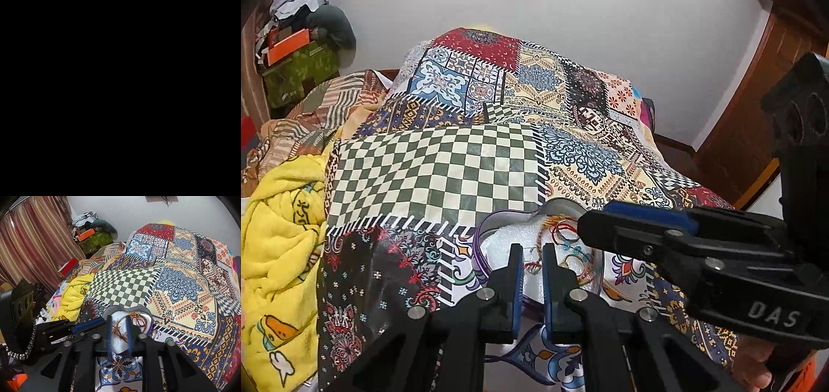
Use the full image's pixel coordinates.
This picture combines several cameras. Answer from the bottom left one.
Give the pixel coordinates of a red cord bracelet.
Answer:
(139, 320)

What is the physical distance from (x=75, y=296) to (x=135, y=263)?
13.31 inches

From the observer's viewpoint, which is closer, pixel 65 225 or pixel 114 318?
pixel 114 318

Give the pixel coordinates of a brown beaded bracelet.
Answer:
[120, 332]

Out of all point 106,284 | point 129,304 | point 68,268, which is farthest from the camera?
point 68,268

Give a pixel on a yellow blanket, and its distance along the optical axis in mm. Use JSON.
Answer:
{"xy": [73, 294], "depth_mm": 447}

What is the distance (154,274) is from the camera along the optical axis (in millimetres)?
223

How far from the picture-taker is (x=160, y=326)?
0.161 m

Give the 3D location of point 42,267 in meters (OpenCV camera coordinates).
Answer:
(-1.295, -0.494, 1.174)

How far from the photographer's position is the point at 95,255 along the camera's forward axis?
101.9cm

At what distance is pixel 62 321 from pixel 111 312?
0.340ft

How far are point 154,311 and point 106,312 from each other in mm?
102

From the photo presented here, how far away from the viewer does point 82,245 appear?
1.395m

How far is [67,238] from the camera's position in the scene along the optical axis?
1.321 meters

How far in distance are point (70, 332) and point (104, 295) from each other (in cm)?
14.3

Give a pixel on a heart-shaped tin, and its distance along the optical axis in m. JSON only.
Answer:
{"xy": [148, 311], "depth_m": 0.160}

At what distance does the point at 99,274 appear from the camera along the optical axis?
0.361m

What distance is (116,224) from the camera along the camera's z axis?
48.69 inches

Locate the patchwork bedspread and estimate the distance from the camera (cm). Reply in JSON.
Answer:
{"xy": [181, 286], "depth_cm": 17.4}

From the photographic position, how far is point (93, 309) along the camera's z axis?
250 millimetres

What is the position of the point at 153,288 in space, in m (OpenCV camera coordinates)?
(0.080, -0.015, 0.198)

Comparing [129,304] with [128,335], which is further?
[129,304]
